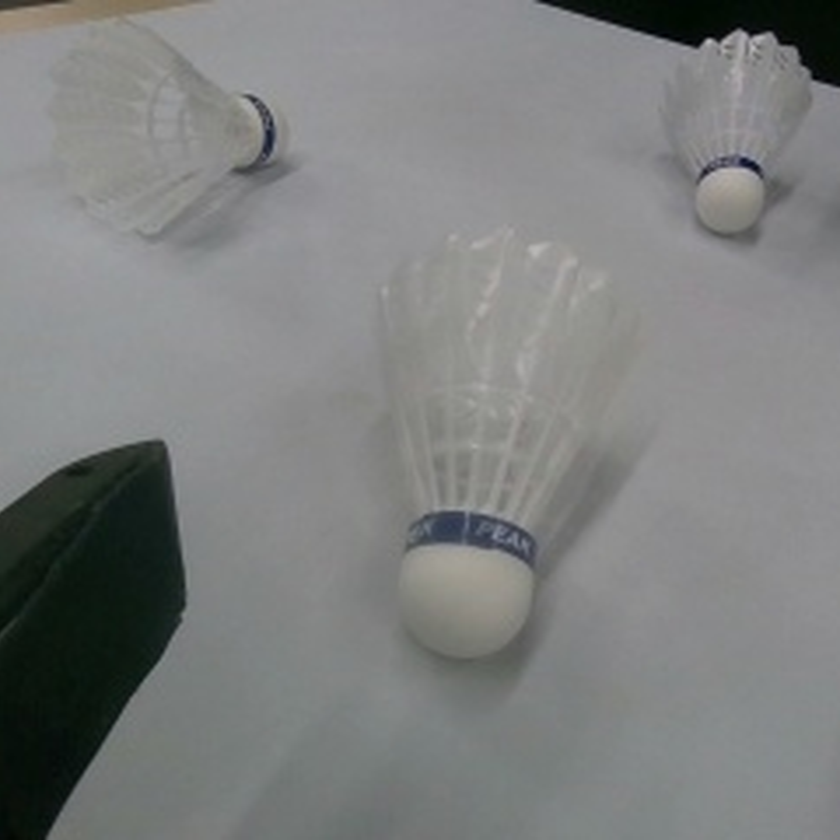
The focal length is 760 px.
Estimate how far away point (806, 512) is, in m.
0.196
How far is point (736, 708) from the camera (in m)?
0.152
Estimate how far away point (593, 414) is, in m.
0.168
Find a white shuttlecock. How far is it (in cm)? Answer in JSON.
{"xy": [155, 131], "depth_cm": 25.0}
